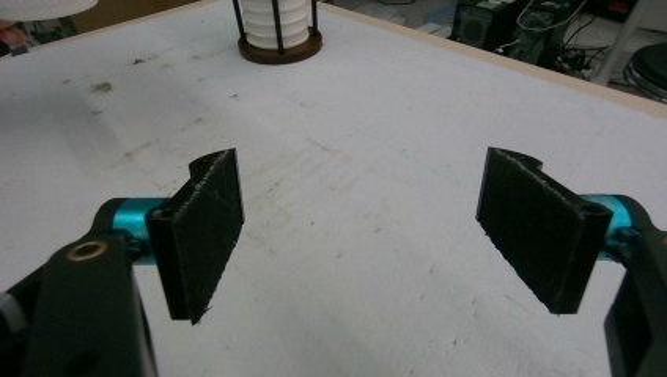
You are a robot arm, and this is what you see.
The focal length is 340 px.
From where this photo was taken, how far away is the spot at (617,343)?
I'd say 6.8 cm.
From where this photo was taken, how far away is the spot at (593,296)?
I'd say 19.0 cm.
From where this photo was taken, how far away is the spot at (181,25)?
I'd say 50.7 cm.
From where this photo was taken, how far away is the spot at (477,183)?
I'd say 25.6 cm.
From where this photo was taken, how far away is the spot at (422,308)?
I'd say 18.8 cm.
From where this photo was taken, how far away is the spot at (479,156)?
I'd say 27.8 cm.
